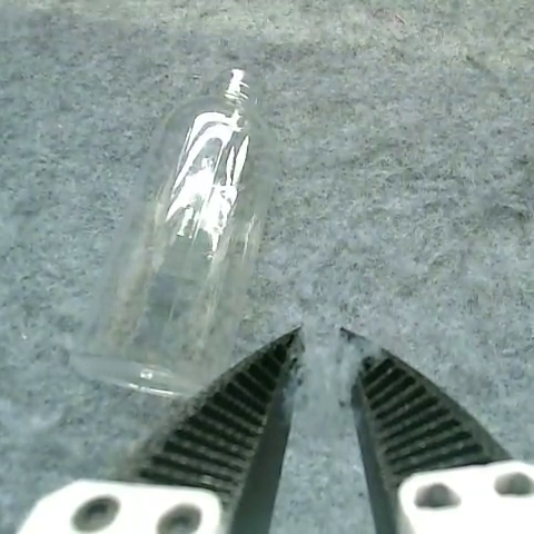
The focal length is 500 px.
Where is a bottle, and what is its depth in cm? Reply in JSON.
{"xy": [162, 328], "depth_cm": 16.7}
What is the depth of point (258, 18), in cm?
22.4
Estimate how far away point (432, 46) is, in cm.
22.5
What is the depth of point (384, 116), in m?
0.207
